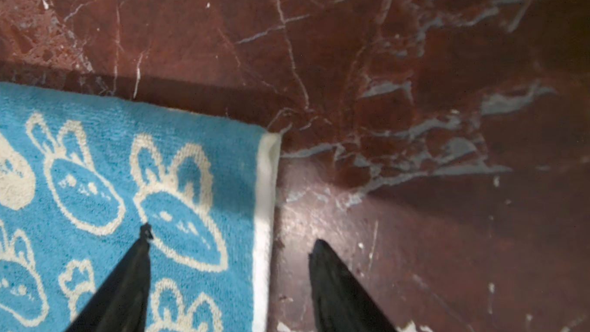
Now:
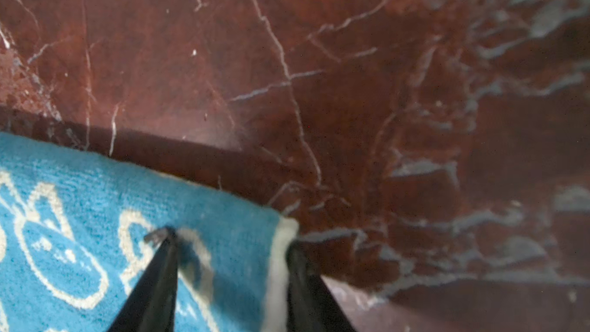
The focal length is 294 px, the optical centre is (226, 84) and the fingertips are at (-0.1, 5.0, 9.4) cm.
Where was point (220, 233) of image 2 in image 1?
[219, 142]
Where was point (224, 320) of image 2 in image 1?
[223, 217]
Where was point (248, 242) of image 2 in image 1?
[240, 144]
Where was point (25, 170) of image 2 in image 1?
[56, 111]
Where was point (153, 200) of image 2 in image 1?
[164, 125]
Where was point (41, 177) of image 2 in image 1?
[69, 115]
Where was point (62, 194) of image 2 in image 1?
[87, 127]
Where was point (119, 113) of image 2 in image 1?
[143, 60]
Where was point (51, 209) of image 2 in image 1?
[77, 142]
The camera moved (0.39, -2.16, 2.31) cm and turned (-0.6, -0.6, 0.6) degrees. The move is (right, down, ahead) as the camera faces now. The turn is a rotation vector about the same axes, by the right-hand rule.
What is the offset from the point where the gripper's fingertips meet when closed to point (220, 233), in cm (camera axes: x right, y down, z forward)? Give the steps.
In image 1: (219, 142)
Lens distortion: small
Corrected for the turn = (219, 142) rotated by (0.6, 0.6, -0.6) degrees = (223, 139)
Shift in y = 139 − 233 = -94 px
Pixels from centre = 139 − 84 = 55 px
Depth = (focal length × move down − pixels from centre × move ahead) / shift = (294 × (-2.16) − 55 × 2.31) / (-94) = (-635.04 − 127.05) / (-94) = -762.09 / (-94) = 8.1 cm
Right of the camera ≈ -0.2 cm
Down from the camera ≈ 3.9 cm
Offset = (right, down, depth) − fingertips = (-0.2, 3.9, 8.1) − (-0.1, 5.0, 9.4) = (-0.1, -1.1, -1.3) cm
Is that point where the fingertips would close? maybe
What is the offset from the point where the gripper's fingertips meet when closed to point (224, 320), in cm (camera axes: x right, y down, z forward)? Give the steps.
In image 1: (223, 217)
Lens distortion: small
Corrected for the turn = (223, 217) rotated by (0.6, 0.6, -0.6) degrees = (227, 213)
Shift in y = 213 − 320 = -107 px
Pixels from centre = 213 − 84 = 129 px
Depth = (focal length × move down − pixels from centre × move ahead) / shift = (294 × (-2.16) − 129 × 2.31) / (-107) = (-635.04 − 297.99) / (-107) = -933.03 / (-107) = 8.7 cm
Right of the camera ≈ 0.0 cm
Down from the camera ≈ 6.6 cm
Offset = (right, down, depth) − fingertips = (0.0, 6.6, 8.7) − (-0.1, 5.0, 9.4) = (0.1, 1.6, -0.7) cm
Is that point where the fingertips would close? maybe
